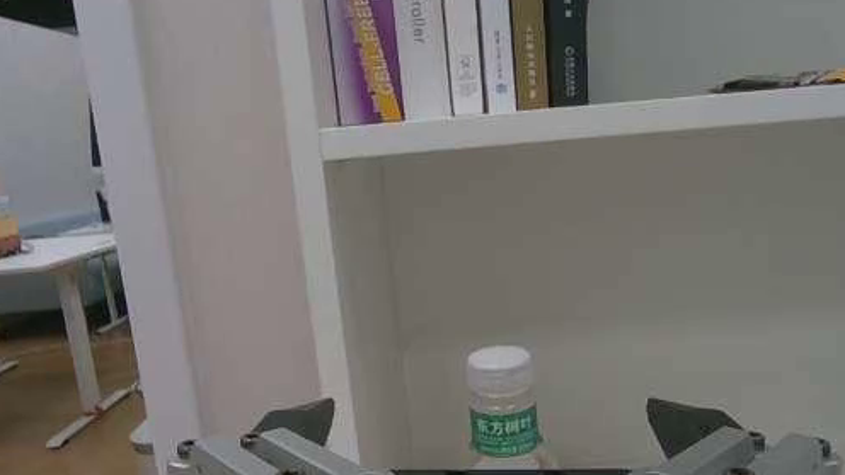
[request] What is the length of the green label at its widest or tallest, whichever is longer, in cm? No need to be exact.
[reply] 4
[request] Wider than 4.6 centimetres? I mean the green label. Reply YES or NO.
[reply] NO
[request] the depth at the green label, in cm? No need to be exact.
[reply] 40
